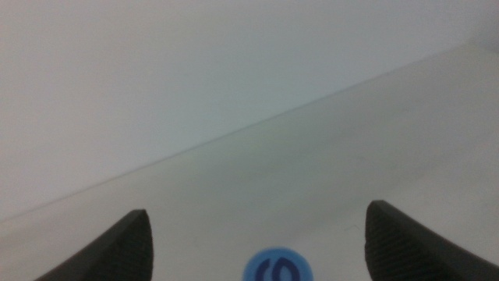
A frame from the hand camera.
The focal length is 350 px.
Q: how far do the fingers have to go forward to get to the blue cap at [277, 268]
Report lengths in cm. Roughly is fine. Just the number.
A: 19
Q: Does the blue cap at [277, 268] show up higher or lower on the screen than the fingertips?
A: lower
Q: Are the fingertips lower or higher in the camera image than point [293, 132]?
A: lower
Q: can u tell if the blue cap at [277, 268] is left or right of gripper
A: right
